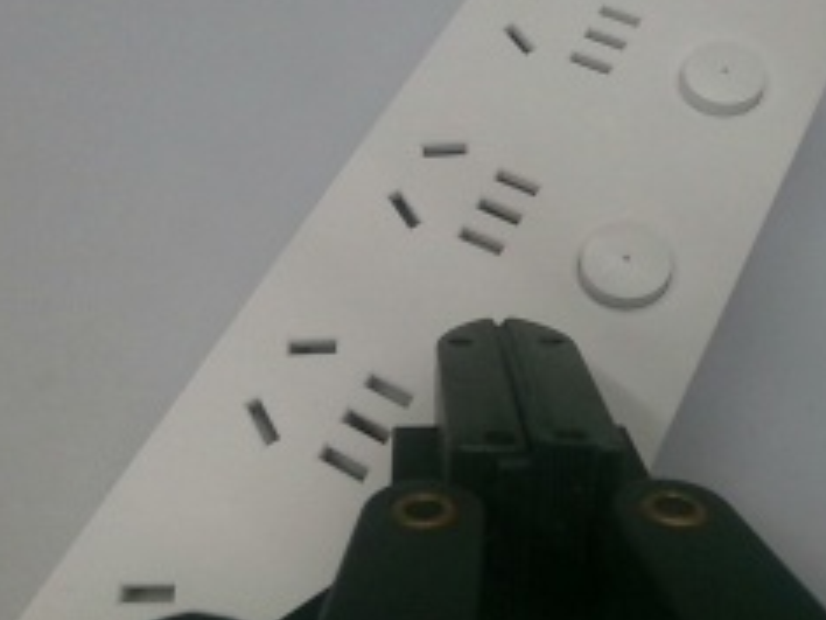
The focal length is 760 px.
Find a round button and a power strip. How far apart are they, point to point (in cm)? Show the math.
Round button: at (722, 75), depth: about 13.2 cm
Power strip: at (554, 190), depth: about 12.7 cm
Difference across the image: about 3.7 cm
Depth difference = 13.2 - 12.7 = 0.5 cm
Distance = sqrt(difference across the image^2 + depth difference^2) = sqrt(3.7^2 + 0.5^2) = 3.7 cm
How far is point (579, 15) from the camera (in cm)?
14.2
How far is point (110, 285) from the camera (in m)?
0.162
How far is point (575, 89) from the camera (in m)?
0.135
